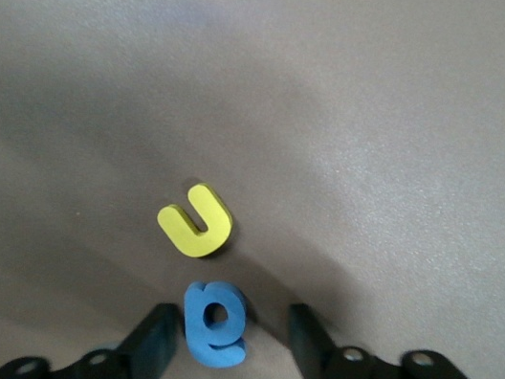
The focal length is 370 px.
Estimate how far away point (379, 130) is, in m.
0.141
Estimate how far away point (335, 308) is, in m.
0.149
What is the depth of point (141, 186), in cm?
14.5
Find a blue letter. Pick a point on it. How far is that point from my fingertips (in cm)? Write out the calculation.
Where the fingertips would meet: pixel (233, 315), depth: about 16.4 cm
Blue letter: pixel (215, 344), depth: about 14.3 cm
Forward = object depth - fingertip depth = 14.3 - 16.4 = -2.1 cm
Right of the fingertips: about -0.5 cm
Down from the fingertips: about 0.4 cm
Straight-line distance = sqrt(forward^2 + right^2 + down^2) = sqrt((-2.1)^2 + (-0.5)^2 + 0.4^2) = 2.2 cm
